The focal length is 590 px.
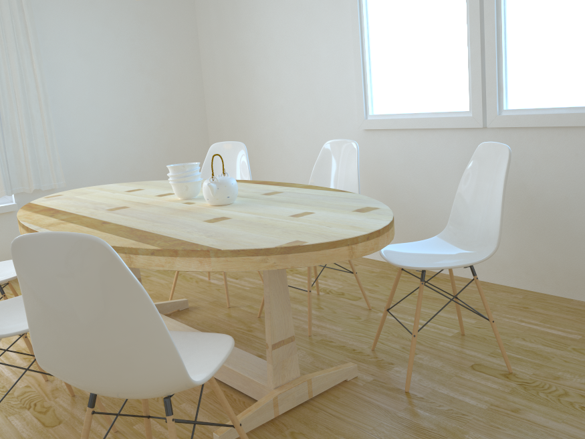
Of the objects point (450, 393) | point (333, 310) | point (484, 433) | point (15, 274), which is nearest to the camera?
point (484, 433)

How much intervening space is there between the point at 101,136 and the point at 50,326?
3539 millimetres

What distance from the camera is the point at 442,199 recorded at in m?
3.56

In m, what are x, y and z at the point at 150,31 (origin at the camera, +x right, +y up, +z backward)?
(-1.18, 1.56, -4.87)

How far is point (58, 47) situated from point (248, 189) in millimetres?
2470

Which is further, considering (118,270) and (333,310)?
(333,310)

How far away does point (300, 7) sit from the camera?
4.14 m

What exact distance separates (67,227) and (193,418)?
0.86 meters

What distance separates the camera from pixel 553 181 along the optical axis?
119 inches

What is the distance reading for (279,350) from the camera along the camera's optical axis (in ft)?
7.22

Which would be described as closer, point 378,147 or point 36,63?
point 378,147

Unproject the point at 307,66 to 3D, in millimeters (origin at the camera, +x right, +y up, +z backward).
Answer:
(106, 1098, -4210)

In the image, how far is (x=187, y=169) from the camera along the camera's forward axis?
2.63 meters

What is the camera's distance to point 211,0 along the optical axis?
4920mm

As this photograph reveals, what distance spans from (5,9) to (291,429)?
3.56m

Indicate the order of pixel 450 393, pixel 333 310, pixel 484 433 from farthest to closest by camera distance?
pixel 333 310
pixel 450 393
pixel 484 433

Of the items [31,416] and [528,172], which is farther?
[528,172]

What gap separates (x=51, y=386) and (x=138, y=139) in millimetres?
2692

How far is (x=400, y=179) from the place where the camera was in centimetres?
377

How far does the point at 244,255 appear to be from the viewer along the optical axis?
1713 millimetres

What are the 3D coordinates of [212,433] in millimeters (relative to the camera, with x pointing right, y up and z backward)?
(-280, -753, -2126)

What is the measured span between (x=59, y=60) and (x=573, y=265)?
12.3 feet

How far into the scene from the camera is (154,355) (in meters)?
1.37
